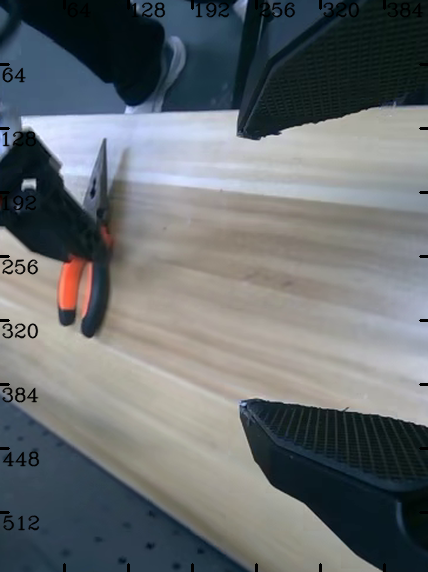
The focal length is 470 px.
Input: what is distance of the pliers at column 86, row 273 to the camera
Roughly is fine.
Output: It's roughly 404 mm from the lens.
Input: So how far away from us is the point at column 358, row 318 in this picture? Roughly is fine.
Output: Maybe 257 mm.
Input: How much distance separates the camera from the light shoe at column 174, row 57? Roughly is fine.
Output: Somewhere near 1226 mm.
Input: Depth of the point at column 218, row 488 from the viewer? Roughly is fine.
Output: I'd say 305 mm.
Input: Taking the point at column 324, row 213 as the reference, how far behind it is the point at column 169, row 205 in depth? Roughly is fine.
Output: About 77 mm.
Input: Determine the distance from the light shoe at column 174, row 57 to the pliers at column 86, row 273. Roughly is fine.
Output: The distance is about 1009 mm.
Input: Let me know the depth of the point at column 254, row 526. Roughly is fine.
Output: The point at column 254, row 526 sits about 286 mm away.
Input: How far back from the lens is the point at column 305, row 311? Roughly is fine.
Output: Looks like 276 mm.
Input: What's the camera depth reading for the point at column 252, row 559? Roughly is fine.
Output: 286 mm.
